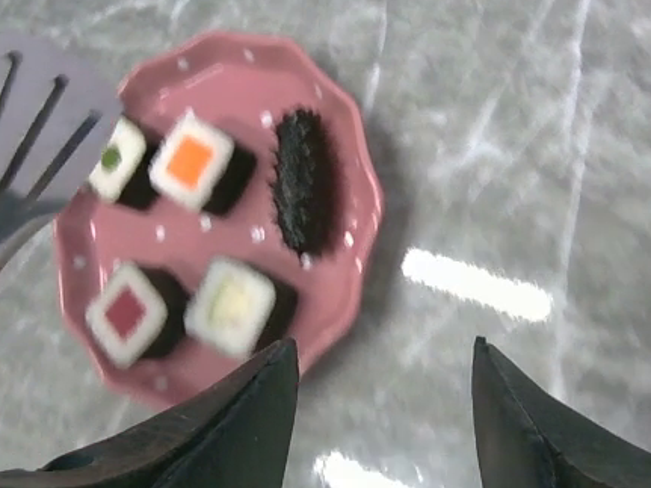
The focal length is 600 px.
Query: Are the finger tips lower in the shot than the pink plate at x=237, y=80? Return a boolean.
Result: true
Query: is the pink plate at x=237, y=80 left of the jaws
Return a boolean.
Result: true
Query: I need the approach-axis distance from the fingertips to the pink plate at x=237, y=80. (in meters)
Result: 0.201 meters
